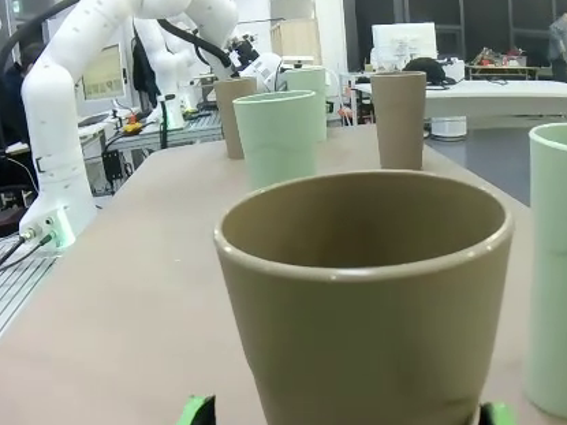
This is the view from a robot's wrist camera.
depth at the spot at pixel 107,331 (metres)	0.4
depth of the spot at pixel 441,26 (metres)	5.8
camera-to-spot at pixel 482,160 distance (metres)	4.0
